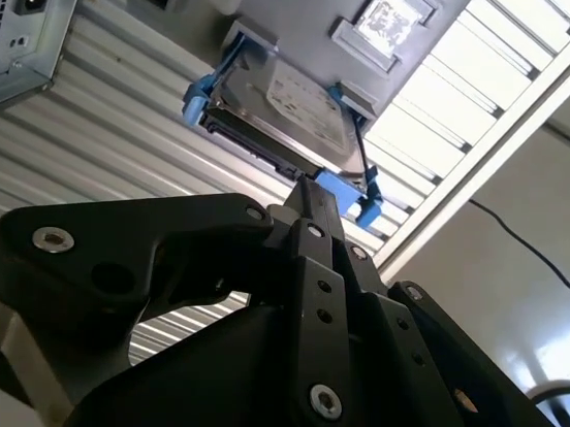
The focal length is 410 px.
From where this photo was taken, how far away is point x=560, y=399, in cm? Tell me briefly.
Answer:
Roughly 175.7 centimetres.
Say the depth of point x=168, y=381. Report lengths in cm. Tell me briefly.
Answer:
6.3 centimetres.
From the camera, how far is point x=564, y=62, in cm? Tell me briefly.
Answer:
Depth: 32.5 centimetres.
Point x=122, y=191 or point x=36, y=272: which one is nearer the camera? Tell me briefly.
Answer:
Point x=36, y=272, it seems.
